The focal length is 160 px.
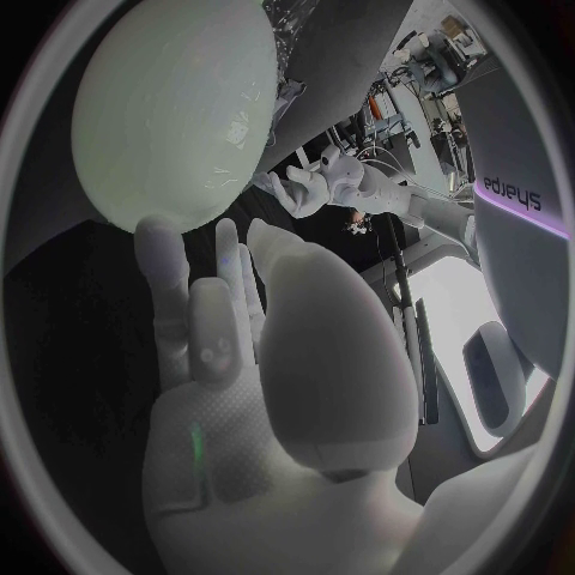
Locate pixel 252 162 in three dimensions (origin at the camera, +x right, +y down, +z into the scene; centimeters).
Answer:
(-2.2, -7.1, 10.0)

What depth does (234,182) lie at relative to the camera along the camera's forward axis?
98mm

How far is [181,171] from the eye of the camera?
6.5 cm

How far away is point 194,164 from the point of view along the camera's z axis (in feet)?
0.220

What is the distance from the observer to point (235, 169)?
9.0 cm

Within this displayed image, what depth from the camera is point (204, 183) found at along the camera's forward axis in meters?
0.079

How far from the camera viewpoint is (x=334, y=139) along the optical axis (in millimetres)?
1085

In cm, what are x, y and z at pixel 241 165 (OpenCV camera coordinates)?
(-2.7, -6.3, 9.2)

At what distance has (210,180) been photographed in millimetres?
80

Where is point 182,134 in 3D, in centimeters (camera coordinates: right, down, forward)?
(-4.6, -5.6, 5.3)

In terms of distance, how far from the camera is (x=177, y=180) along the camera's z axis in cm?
6.7

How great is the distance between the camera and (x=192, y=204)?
0.085 m
